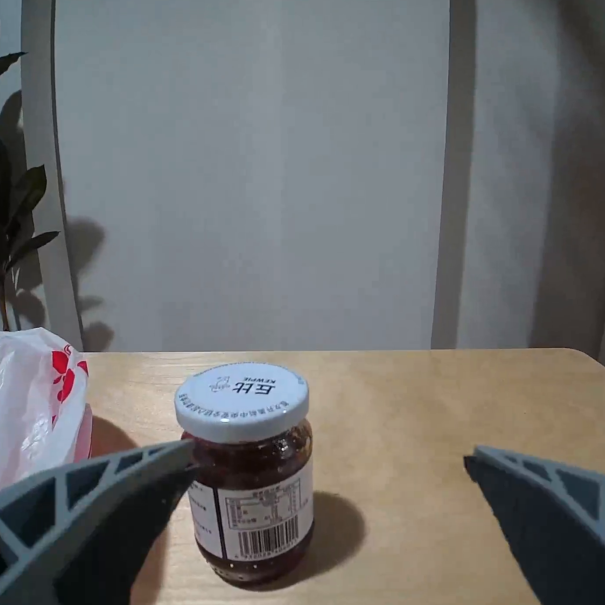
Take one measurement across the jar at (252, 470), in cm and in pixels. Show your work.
Physical size ≈ 9.9 cm
Opposite edges: (236, 363), (269, 580)
Apparent size = √((269 − 236)² + (580 − 363)²) = 219 px
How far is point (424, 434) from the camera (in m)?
0.306
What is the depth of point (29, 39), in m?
1.119
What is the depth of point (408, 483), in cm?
25.8
